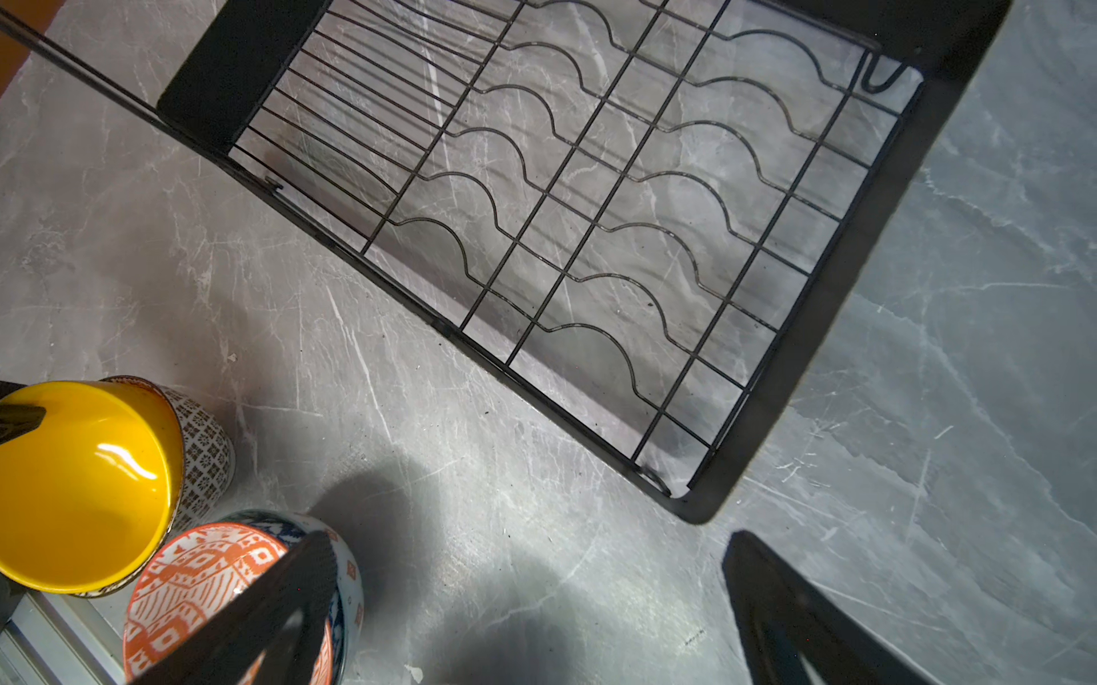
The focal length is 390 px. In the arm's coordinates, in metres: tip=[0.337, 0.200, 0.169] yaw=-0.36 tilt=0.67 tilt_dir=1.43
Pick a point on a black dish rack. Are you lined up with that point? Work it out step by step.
Black dish rack: pixel (615, 181)
Going straight down, the gripper lands at: (571, 463)
Gap right in the picture: about 0.033 m
Gap up in the picture: about 0.168 m
Picture right, in the arm's axes = (cos(yaw), sin(yaw)) = (cos(-0.36), sin(-0.36)) = (0.936, -0.352)
Picture up, in the arm's axes = (-sin(yaw), cos(yaw)) = (0.352, 0.936)
Move = gap right * picture right + gap up * picture up = 0.033 * (0.936, -0.352) + 0.168 * (0.352, 0.936) = (0.090, 0.146) m
Target = tip + move = (0.337, 0.200) + (0.090, 0.146) = (0.427, 0.346) m
Distance to move = sqrt(0.090^2 + 0.146^2) = 0.172 m
Lined up (within 0.02 m)? 0.172 >= 0.02, so no
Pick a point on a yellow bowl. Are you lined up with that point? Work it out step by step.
Yellow bowl: pixel (93, 472)
Going straight down, the gripper lands at: (571, 463)
Gap right in the picture: about -0.305 m
Gap up in the picture: about -0.006 m
Picture right, in the arm's axes = (cos(yaw), sin(yaw)) = (cos(-0.36), sin(-0.36)) = (0.936, -0.352)
Picture up, in the arm's axes = (-sin(yaw), cos(yaw)) = (0.352, 0.936)
Move = gap right * picture right + gap up * picture up = -0.305 * (0.936, -0.352) + (-0.006) * (0.352, 0.936) = (-0.288, 0.102) m
Target = tip + move = (0.337, 0.200) + (-0.288, 0.102) = (0.049, 0.302) m
Distance to move = sqrt((-0.288)^2 + 0.102^2) = 0.306 m
Lined up (within 0.02 m)? 0.306 >= 0.02, so no
